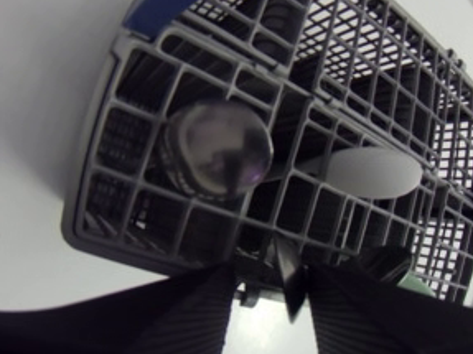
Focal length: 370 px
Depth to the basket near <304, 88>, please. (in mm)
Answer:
133 mm
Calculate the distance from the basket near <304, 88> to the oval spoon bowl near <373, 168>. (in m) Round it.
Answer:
0.04 m
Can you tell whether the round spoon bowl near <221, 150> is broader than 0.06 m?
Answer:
no
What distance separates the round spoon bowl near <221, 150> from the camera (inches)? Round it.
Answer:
4 in
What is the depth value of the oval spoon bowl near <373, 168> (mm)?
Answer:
124 mm
